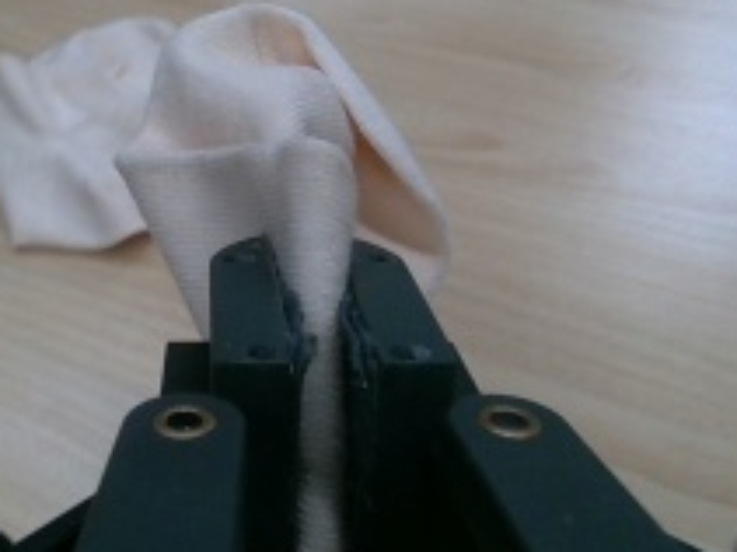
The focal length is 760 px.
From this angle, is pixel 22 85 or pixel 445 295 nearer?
pixel 445 295

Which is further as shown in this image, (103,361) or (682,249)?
(682,249)

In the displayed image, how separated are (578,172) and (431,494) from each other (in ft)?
0.730

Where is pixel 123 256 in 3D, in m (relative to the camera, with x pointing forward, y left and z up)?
(0.250, 0.083, 0.006)

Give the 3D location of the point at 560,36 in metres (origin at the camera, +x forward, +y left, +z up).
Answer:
(0.338, -0.080, 0.102)

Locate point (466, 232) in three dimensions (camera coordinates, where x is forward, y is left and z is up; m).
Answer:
(0.264, -0.032, 0.015)

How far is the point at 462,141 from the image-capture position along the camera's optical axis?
0.293m

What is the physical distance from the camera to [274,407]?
77mm

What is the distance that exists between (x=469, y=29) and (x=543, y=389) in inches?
7.09

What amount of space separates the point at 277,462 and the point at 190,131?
0.067 m

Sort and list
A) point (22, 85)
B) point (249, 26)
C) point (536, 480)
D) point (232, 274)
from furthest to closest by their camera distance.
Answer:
point (22, 85)
point (249, 26)
point (232, 274)
point (536, 480)

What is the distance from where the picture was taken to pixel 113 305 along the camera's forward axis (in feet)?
0.777

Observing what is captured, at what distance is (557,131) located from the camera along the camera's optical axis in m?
0.299

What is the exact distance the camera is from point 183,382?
88mm

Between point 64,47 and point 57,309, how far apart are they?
0.128m

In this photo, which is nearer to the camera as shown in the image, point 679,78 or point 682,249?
point 682,249

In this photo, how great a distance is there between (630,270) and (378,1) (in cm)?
17.5

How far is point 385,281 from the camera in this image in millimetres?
96

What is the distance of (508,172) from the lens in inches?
11.15

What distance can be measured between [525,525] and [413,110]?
0.258 meters

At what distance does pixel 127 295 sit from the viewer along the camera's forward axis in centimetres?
24.0

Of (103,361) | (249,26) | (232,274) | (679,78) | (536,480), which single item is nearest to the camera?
(536,480)

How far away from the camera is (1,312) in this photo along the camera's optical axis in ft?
0.763
